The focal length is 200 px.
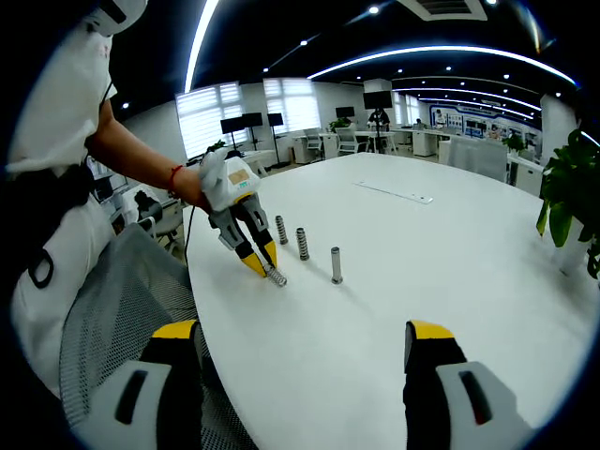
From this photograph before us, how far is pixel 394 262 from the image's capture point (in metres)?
0.304

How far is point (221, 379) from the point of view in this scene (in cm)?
16.9

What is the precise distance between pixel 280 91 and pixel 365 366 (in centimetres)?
579.1

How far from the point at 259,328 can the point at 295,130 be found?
5.597m

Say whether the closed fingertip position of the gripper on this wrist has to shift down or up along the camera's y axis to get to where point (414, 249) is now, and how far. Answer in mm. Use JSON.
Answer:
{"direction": "up", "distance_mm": 30}

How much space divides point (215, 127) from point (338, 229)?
4.786m

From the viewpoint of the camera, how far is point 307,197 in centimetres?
63.3

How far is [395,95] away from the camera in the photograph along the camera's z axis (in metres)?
5.344

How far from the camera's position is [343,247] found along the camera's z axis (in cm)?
36.7

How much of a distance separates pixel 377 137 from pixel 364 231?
3.694 metres

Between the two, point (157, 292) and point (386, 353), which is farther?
point (157, 292)

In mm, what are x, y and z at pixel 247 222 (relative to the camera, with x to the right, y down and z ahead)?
(-96, -16, 326)

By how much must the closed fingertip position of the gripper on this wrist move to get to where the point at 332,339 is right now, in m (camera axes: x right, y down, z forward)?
(0.030, 0.065, 0.082)

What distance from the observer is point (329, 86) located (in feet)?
16.160

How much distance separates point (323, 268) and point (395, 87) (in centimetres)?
761.0

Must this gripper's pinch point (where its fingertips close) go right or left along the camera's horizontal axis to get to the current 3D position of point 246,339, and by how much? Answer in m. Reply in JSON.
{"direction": "left", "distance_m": 0.078}

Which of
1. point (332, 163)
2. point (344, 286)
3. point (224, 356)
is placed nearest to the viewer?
point (224, 356)

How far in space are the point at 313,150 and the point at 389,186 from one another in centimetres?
447.3

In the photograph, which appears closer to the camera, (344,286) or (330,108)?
(344,286)

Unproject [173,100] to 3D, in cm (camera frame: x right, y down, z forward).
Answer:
(-297.5, -301.7, 303.2)

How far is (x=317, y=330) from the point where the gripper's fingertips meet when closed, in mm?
115

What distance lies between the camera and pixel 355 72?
4237 millimetres

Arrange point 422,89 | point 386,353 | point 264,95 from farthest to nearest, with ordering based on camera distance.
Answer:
point 422,89 > point 264,95 > point 386,353

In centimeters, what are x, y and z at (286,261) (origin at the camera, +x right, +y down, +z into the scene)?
(-3.2, 5.2, 35.6)

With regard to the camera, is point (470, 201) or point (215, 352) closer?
point (215, 352)

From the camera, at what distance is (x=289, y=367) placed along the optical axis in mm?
183

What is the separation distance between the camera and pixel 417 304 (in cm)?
22.3
